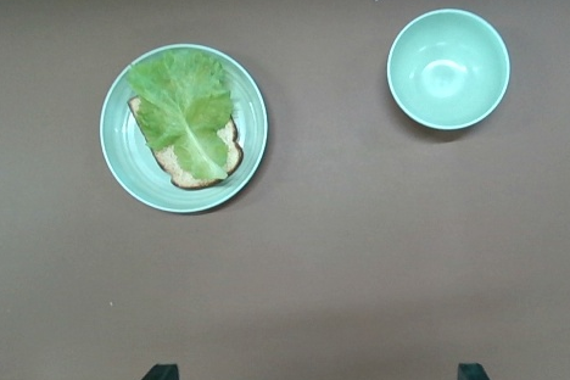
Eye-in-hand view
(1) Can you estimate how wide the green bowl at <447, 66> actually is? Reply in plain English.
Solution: 13.3 cm or so.
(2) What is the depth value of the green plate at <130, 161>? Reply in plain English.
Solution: 56.4 cm, roughly.
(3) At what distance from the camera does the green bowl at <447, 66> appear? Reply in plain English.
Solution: Roughly 55.9 cm from the viewpoint.
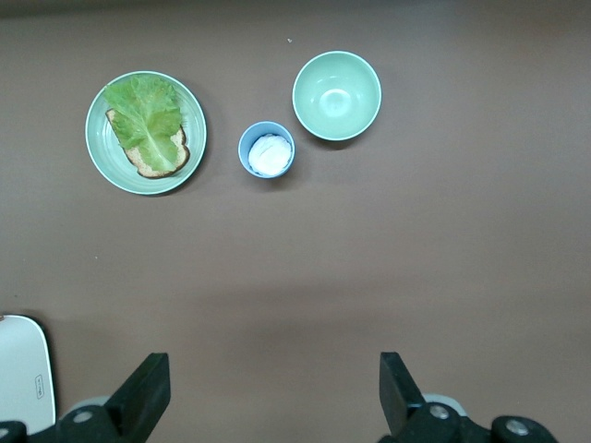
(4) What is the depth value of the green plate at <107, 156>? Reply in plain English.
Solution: 59.2 cm, roughly.
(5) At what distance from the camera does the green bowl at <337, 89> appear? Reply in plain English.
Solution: Roughly 57.8 cm from the viewpoint.
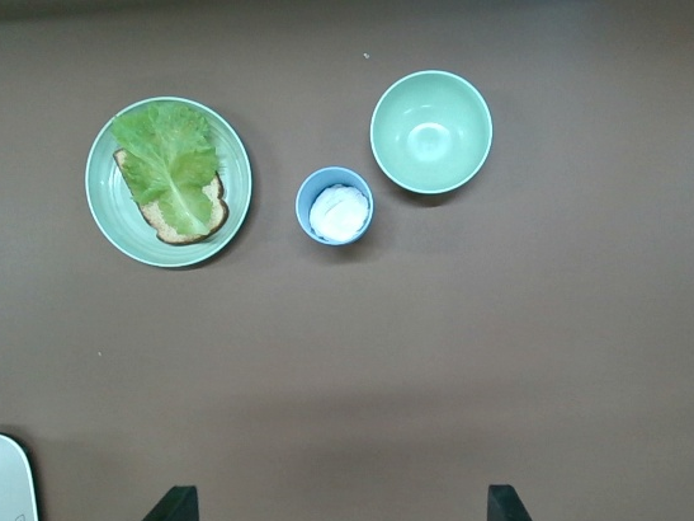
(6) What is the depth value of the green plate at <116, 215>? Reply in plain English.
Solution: 59.2 cm, roughly.
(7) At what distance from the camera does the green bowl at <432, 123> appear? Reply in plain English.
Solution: Roughly 57.8 cm from the viewpoint.
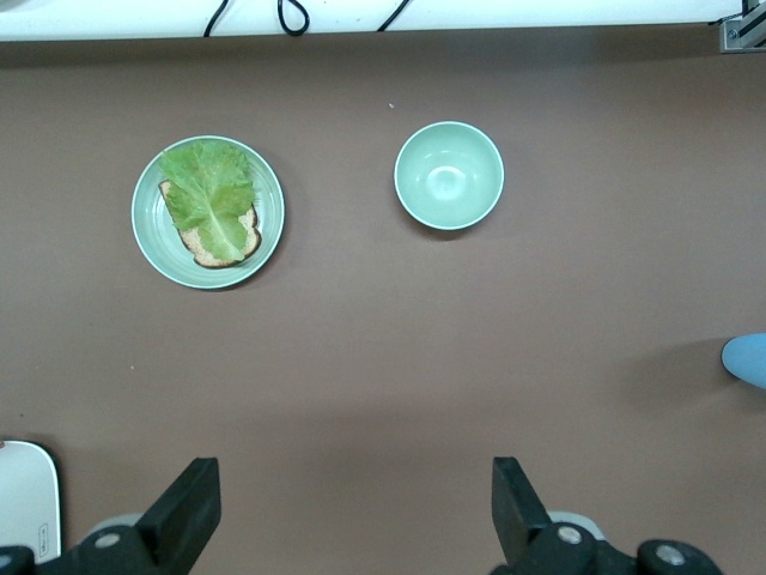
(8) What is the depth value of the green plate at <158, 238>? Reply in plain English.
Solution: 60.9 cm, roughly.
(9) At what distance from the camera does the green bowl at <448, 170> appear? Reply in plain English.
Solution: Roughly 60.8 cm from the viewpoint.
